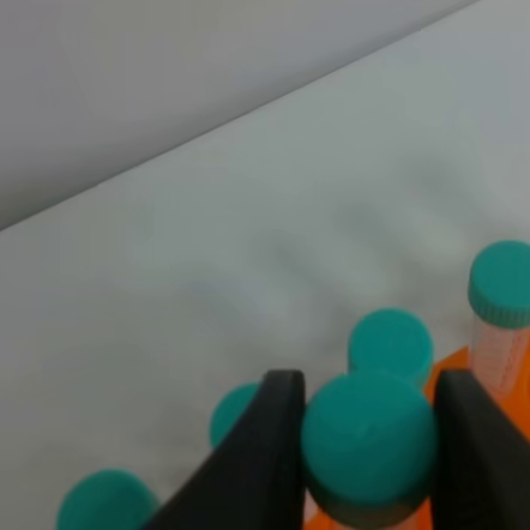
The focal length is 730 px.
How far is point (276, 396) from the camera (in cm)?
10.5
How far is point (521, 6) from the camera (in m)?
0.41
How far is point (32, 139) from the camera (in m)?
0.34
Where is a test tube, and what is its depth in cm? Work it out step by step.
Position in the image: (369, 431)
Endpoints: (302, 450), (437, 450)
Size in the image = 437 - 302 = 135 px
Real size ≈ 1.9 cm
Distance from the camera = focal length * real size / size in the image = 730 * 1.9 / 135 = 10.3 cm
